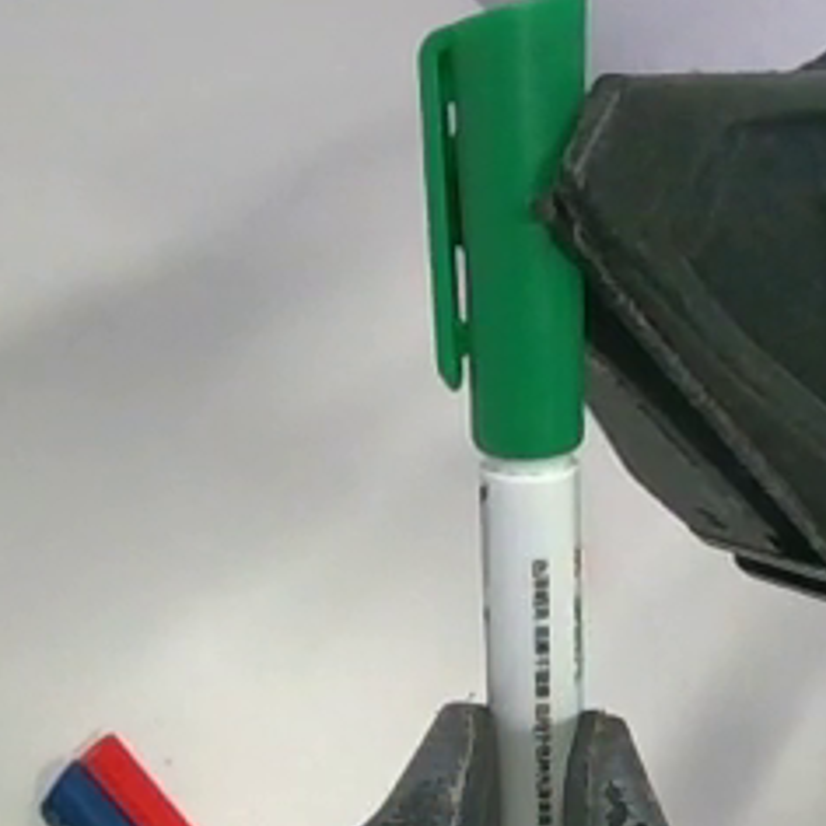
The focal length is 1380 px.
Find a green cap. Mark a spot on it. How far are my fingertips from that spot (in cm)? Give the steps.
Where the fingertips would meet: pixel (613, 760), depth ~ 14.9 cm
Green cap: pixel (502, 71), depth ~ 11.9 cm
Ahead = object depth - fingertip depth = 11.9 - 14.9 = -3.0 cm
Right of the fingertips ~ -1.0 cm
Down from the fingertips ~ -6.4 cm
Distance = sqrt(ahead**2 + right**2 + down**2) = sqrt((-3.0)**2 + (-1.0)**2 + (-6.4)**2) = 7.1 cm
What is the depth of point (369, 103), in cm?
57.3
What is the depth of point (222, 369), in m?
0.442
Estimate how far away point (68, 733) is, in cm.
34.4
